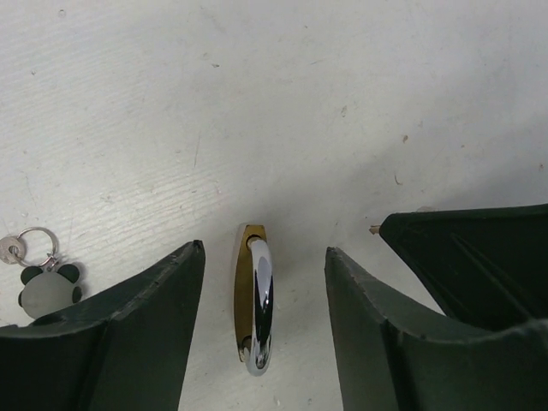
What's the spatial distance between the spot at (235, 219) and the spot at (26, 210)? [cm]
11.9 centimetres.

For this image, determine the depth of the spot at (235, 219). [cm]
22.8 centimetres.

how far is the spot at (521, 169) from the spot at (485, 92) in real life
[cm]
6.0 centimetres.

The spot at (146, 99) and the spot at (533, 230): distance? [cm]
20.5 centimetres.

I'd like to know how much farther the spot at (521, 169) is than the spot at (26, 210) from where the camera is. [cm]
5.0 centimetres.

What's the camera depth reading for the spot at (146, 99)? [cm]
22.2 centimetres.

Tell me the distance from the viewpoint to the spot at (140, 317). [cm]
8.5 centimetres.

